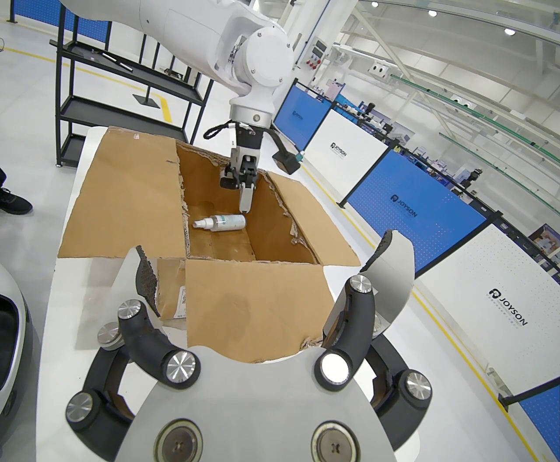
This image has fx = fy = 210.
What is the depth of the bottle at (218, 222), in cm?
51.7
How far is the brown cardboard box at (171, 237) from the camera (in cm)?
28.0
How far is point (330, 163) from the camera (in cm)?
366.2
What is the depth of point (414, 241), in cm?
257.1
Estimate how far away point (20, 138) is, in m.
1.416
